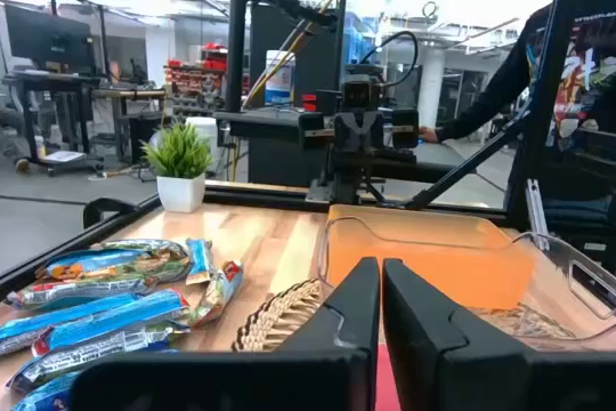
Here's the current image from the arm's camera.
Input: How wide does the small potted plant measure?
Output: About 4.4 inches, judging by the image.
Input: I'm curious how long the small potted plant is.
Output: close to 6.7 inches
